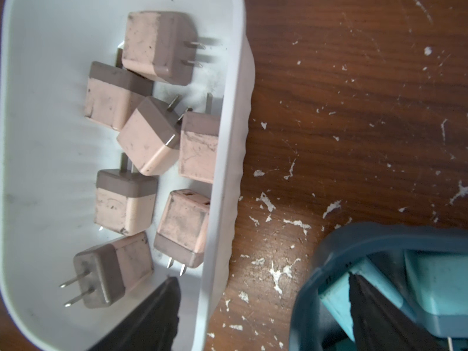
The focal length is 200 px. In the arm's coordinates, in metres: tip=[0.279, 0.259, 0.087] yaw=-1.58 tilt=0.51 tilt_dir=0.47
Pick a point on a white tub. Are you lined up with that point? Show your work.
White tub: pixel (54, 149)
Where the gripper would land: (280, 241)
Gap right in the image ≈ -0.178 m
Gap up in the image ≈ 0.070 m
Image right, in the arm's axes = (cos(yaw), sin(yaw)) = (cos(-1.58), sin(-1.58)) = (-0.009, -1.000)
Image up, in the arm's axes = (-sin(yaw), cos(yaw)) = (1.000, -0.009)
Move = gap right × image right + gap up × image up = -0.178 × (-0.009, -1.000) + 0.070 × (1.000, -0.009) = (0.072, 0.177) m
Goal = tip + move = (0.279, 0.259) + (0.072, 0.177) = (0.351, 0.436) m
Length of the move = √(0.072² + 0.177²) = 0.191 m
Lined up (within 0.02 m)? 0.191 ≥ 0.02, so no
